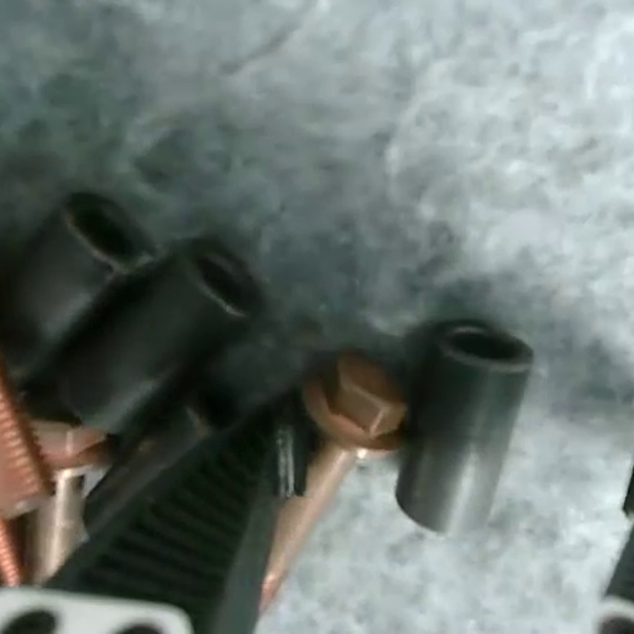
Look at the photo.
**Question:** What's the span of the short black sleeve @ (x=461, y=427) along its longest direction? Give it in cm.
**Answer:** 3.6

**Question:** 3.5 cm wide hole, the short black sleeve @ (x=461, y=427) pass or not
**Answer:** yes

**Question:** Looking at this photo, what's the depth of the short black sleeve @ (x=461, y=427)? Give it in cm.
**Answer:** 10.5

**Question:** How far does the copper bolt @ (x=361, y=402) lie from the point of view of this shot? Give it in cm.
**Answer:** 10.8

